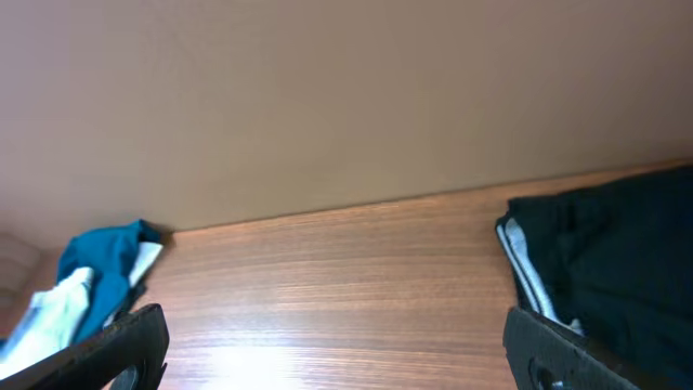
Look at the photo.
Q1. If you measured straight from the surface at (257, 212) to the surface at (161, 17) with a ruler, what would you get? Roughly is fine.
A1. It comes to 14 in.

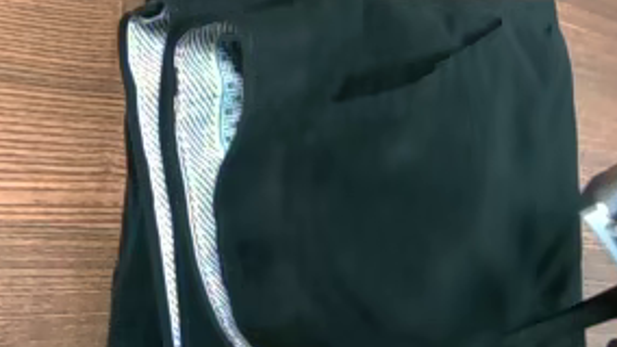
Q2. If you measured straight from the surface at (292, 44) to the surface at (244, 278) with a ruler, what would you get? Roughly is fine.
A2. It comes to 4 in.

